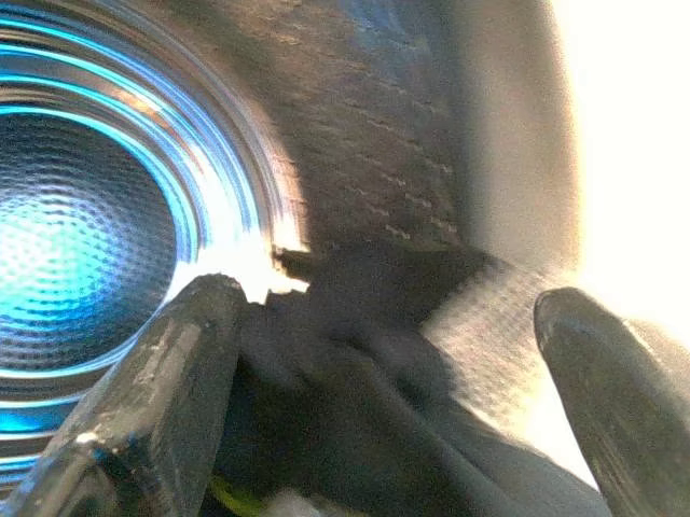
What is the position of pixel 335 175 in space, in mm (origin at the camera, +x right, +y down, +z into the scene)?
(-16, -89, 473)

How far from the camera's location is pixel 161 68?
0.489 metres

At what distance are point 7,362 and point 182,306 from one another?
1.659ft

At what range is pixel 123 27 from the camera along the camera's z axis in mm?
451

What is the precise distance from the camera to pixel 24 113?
468mm

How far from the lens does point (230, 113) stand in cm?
51.5

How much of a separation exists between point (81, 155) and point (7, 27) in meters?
0.133

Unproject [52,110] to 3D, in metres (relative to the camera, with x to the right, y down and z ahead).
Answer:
(-0.328, -0.163, 0.479)

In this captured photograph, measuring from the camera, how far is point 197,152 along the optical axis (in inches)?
20.50

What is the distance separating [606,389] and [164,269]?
0.499 metres

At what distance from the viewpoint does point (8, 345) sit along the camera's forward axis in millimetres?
454

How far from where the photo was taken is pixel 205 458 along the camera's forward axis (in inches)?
2.62

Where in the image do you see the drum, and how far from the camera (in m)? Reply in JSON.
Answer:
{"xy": [98, 215], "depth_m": 0.496}

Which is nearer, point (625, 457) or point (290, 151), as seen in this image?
point (625, 457)

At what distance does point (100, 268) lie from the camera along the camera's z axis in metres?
0.458

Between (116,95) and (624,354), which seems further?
(116,95)

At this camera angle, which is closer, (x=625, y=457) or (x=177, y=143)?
(x=625, y=457)

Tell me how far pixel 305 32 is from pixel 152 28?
16.6cm
